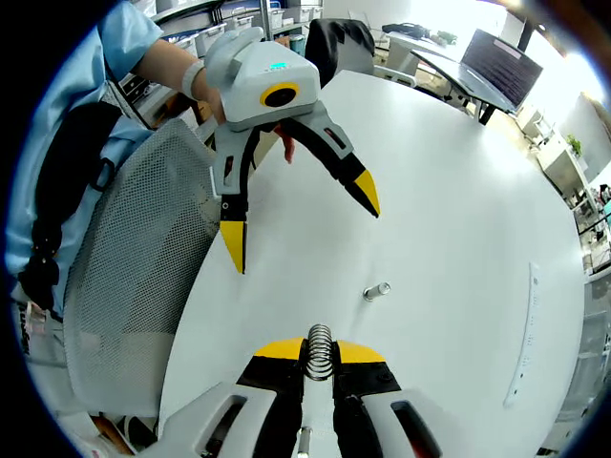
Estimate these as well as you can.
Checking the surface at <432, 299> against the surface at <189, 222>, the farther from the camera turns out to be the surface at <189, 222>.
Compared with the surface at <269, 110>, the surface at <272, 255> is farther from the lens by 13.2 centimetres.
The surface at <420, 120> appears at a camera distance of 36.6 centimetres.
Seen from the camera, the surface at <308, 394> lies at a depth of 19.2 centimetres.
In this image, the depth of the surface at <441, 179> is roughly 30.1 centimetres.
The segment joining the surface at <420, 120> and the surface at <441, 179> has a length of 18.6 centimetres.
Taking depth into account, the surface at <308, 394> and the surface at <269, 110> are 28.7 centimetres apart.
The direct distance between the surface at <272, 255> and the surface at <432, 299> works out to 22.1 centimetres.
